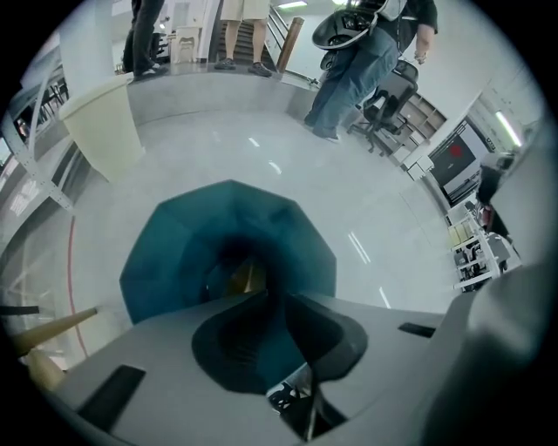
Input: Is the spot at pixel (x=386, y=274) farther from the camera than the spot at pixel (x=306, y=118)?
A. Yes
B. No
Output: B. No
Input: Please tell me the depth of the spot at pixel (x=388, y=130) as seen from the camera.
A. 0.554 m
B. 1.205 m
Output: B. 1.205 m
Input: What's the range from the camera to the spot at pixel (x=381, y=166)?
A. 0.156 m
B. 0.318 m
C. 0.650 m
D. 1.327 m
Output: D. 1.327 m
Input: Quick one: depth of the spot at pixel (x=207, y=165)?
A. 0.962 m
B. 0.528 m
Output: B. 0.528 m
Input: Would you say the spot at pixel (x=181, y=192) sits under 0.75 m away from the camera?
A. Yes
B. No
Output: A. Yes
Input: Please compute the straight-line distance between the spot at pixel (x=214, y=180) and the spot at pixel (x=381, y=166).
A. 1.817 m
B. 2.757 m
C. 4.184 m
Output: A. 1.817 m
